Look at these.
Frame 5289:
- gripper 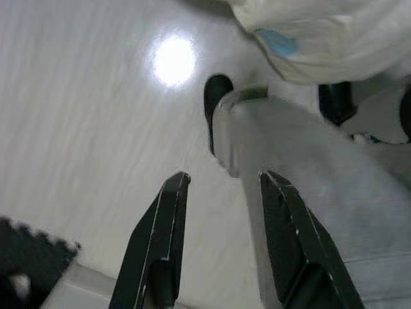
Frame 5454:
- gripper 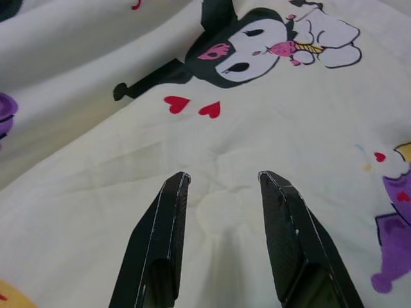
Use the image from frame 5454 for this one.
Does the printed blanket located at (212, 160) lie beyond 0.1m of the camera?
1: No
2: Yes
2

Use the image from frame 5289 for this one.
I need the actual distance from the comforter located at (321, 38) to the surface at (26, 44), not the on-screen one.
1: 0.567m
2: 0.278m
1

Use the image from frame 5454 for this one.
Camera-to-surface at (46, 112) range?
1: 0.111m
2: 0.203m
2

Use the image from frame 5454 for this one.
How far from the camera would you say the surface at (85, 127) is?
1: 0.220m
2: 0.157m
1

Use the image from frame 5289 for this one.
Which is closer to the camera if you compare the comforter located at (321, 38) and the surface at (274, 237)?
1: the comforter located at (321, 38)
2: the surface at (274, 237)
2

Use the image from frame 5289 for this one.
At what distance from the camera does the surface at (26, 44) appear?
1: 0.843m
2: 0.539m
2

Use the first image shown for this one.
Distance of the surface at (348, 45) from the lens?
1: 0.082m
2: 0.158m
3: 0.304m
3

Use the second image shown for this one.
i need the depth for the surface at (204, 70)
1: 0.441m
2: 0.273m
2

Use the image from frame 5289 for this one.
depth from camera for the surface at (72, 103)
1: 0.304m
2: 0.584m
2

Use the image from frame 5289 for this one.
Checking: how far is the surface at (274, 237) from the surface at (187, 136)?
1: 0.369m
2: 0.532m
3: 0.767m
2

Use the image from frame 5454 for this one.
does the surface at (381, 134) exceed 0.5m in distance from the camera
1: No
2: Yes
1

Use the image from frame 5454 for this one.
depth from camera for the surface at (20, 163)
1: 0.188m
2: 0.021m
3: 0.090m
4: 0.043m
1

